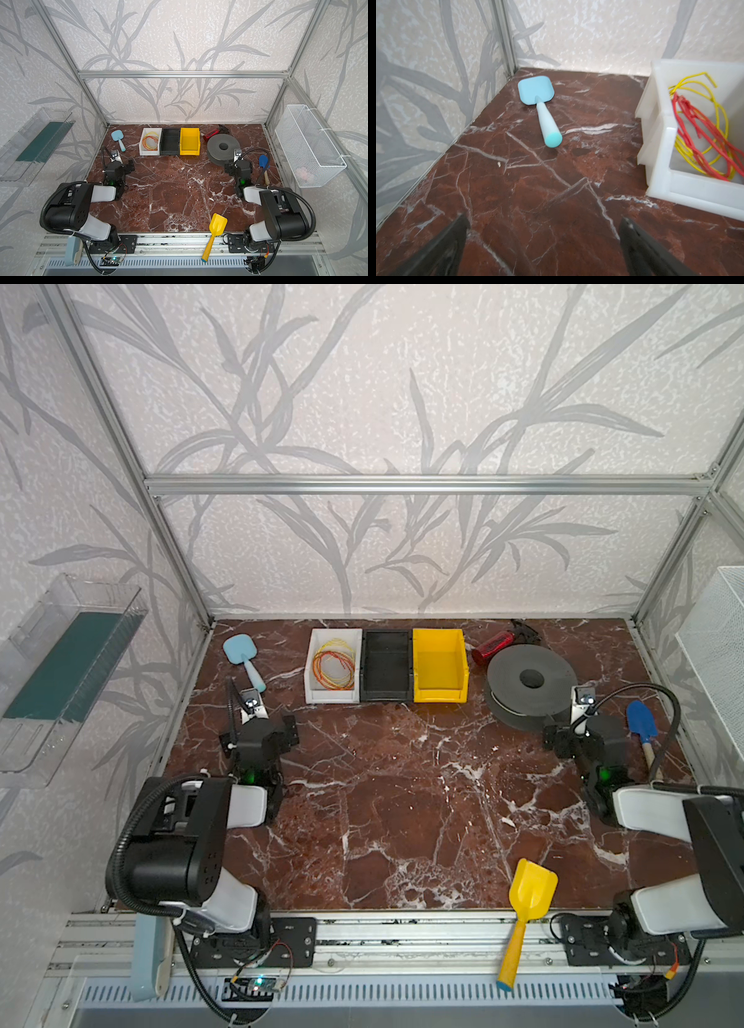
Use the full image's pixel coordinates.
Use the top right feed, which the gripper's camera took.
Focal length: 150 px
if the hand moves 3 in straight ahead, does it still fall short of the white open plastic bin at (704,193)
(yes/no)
No
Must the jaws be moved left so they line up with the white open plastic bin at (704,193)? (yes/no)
No
